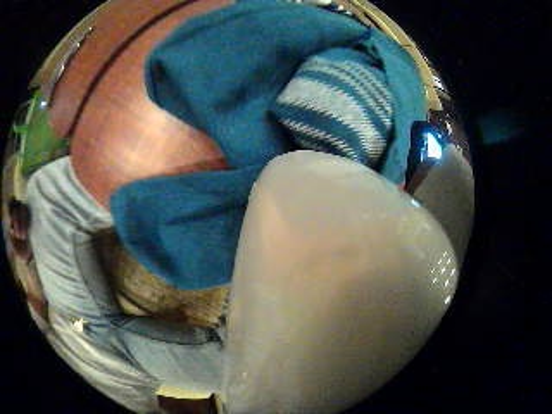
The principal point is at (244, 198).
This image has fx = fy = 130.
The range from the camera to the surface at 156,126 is 86 millimetres.
